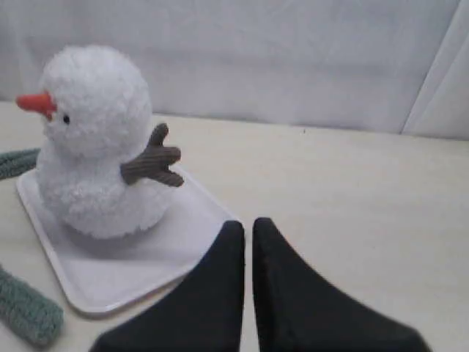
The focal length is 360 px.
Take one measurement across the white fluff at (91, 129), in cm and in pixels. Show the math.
True span ≈ 18.1 cm
Edge pixels: (70, 47), (118, 235)
Span in the image = √((118 - 70)² + (235 - 47)²) = 194 px
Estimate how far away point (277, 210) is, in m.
0.477
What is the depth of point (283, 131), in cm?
70.4
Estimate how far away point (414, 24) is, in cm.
62.4
